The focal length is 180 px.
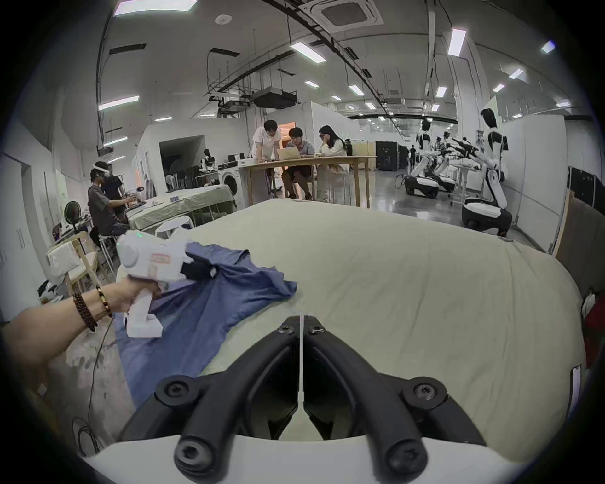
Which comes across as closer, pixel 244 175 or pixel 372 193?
pixel 244 175

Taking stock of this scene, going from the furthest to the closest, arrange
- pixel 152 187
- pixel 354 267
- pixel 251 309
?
pixel 152 187, pixel 354 267, pixel 251 309

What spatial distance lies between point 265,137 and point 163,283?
2842 mm

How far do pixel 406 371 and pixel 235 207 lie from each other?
2.22 meters

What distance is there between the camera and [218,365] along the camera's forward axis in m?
0.24

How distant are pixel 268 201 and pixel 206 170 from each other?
17.122ft

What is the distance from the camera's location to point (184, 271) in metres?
0.34

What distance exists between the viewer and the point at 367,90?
538.4cm

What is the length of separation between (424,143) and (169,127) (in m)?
7.72

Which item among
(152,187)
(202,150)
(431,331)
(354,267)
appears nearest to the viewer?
(431,331)

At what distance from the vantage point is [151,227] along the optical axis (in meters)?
1.24

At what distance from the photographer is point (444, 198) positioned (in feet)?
9.40

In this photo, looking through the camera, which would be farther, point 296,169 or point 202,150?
point 202,150

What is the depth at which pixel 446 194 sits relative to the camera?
311.8cm

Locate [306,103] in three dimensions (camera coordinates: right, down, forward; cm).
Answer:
(13.4, -538.6, 557.3)

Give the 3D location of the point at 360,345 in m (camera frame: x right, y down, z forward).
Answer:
(0.100, 0.179, 0.266)

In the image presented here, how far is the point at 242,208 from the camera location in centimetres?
275.3

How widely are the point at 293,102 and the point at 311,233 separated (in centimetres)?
748.1

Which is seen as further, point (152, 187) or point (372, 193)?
point (152, 187)

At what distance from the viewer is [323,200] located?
8.591ft

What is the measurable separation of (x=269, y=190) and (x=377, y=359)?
309.1 centimetres

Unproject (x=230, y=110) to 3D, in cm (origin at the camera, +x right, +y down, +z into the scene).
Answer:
(-303.7, -551.9, 576.0)

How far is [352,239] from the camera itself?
2.077 feet
